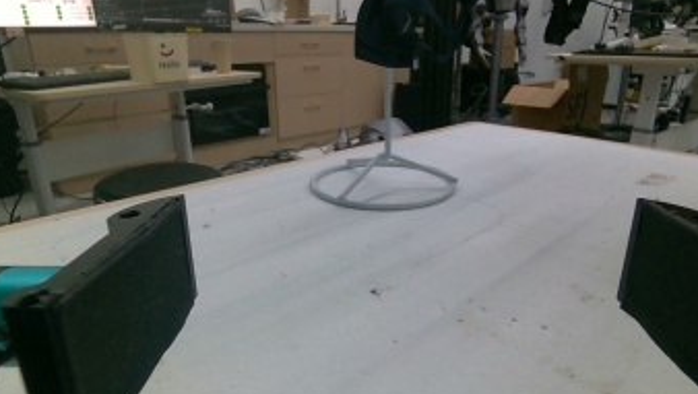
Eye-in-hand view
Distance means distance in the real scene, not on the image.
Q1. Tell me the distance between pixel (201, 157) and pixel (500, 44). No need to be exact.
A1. 2.3 m

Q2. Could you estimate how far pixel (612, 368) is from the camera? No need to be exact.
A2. 0.2 m

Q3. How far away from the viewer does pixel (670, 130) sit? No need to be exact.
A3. 1.9 m

